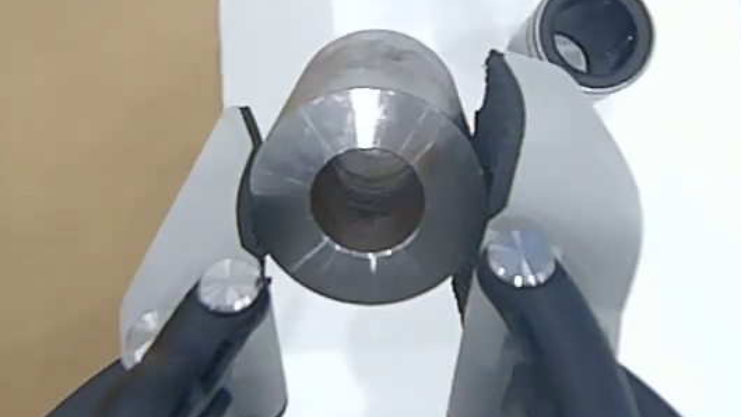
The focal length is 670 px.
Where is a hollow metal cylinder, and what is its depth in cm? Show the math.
Pixel: (367, 174)
Edge pixels: (254, 206), (469, 138)
Size in the image = √((469 - 254)² + (206 - 138)²) = 225 px
Physical size ≈ 3.5 cm
Depth = focal length × physical size / size in the image = 670 × 3.5 / 225 = 10.4 cm
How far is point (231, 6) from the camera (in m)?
0.355
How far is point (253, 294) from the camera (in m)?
0.089
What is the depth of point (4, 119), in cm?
17.7
